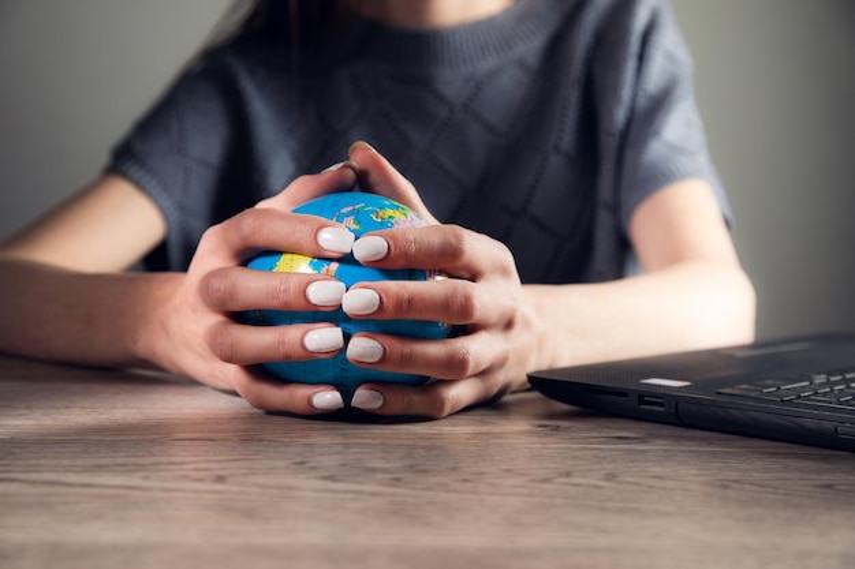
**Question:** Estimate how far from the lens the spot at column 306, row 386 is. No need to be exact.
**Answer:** It's roughly 55 centimeters from the lens.

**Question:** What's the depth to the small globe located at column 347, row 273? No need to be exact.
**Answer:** Looks like 54 centimeters.

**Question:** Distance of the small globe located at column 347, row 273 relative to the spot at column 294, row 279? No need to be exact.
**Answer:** Roughly 2 centimeters.

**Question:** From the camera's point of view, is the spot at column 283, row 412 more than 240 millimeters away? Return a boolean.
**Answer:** True

